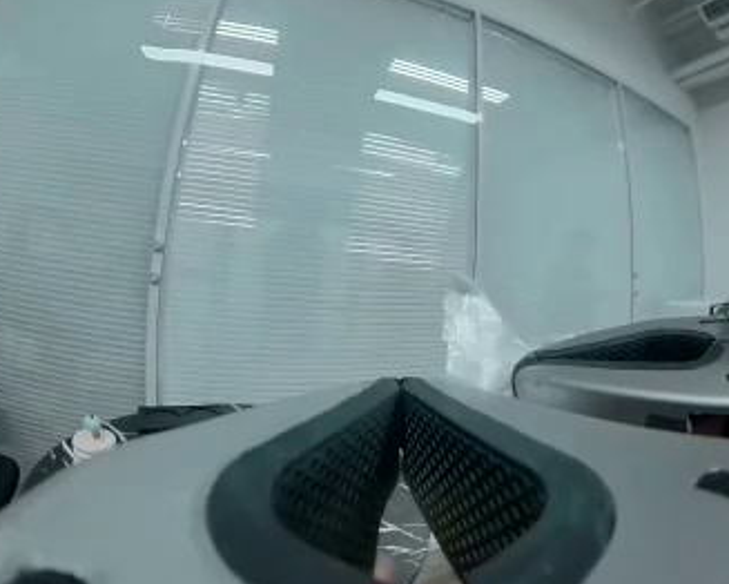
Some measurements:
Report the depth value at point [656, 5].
1416 mm.
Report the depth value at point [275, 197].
1009 mm.
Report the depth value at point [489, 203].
1197 mm.
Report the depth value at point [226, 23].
891 mm.
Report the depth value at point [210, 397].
1018 mm.
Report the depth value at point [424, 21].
1070 mm.
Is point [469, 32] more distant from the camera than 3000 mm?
No.
